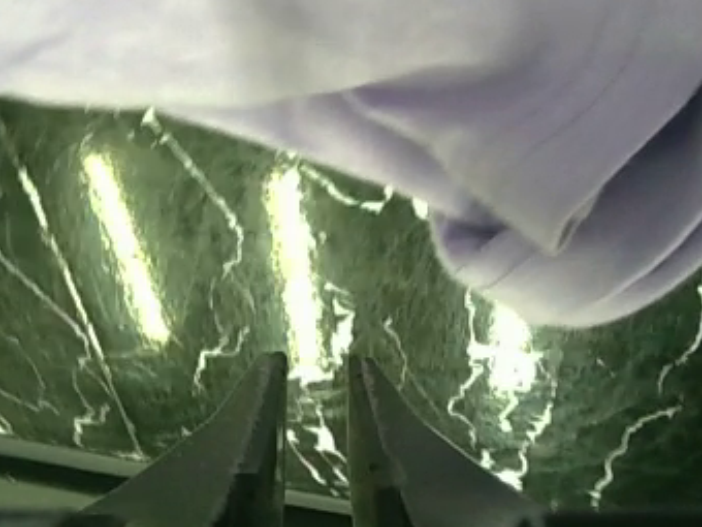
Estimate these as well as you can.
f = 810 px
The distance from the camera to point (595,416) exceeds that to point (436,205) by eight centimetres.
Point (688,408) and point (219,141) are fifteen centimetres apart.
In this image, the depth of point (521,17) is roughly twelve centimetres.
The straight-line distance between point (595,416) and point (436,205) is eleven centimetres.
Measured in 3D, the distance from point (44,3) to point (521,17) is nine centimetres.
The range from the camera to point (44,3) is fifteen centimetres.
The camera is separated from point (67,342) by twenty-seven centimetres.
